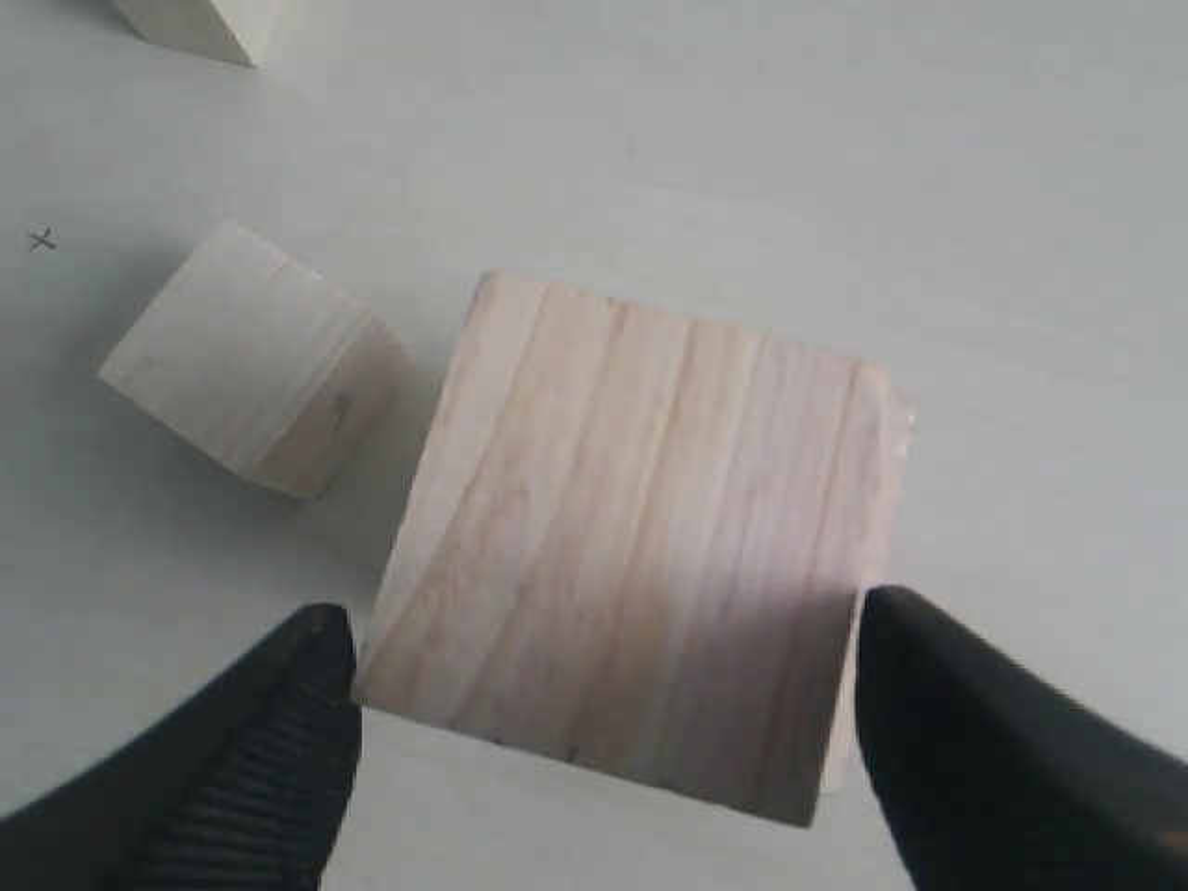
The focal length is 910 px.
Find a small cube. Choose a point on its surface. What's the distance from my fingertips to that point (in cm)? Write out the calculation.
Where the fingertips would meet: pixel (603, 666), depth ≈ 12.0 cm
Small cube: pixel (249, 357), depth ≈ 22.2 cm
Ahead = object depth - fingertip depth = 22.2 - 12.0 = 10.2 cm
Right of the fingertips ≈ -8.4 cm
Down from the fingertips ≈ -4.6 cm
Total distance = √(ahead² + right² + down²) = √(10.2² + (-8.4)² + (-4.6)²) = 14.0 cm
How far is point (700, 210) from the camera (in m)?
0.28
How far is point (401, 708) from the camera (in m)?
0.12
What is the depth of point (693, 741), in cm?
11.4
